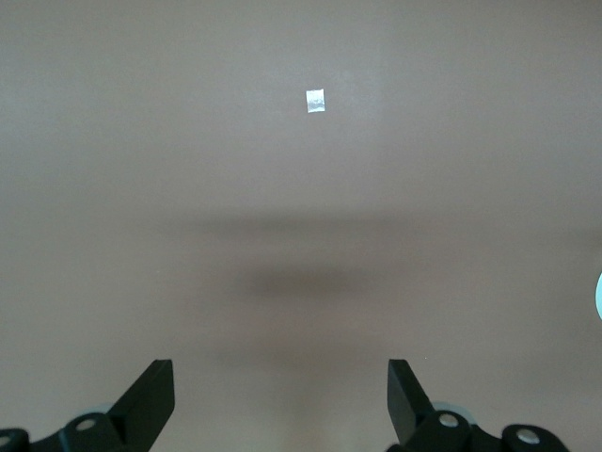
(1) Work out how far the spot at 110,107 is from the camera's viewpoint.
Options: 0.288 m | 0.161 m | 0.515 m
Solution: 0.515 m
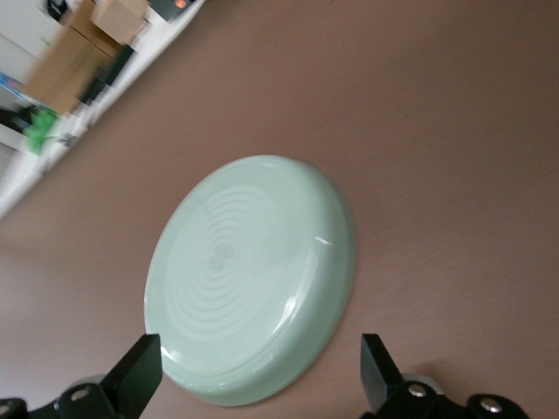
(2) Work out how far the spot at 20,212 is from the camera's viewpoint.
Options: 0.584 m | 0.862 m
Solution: 0.862 m
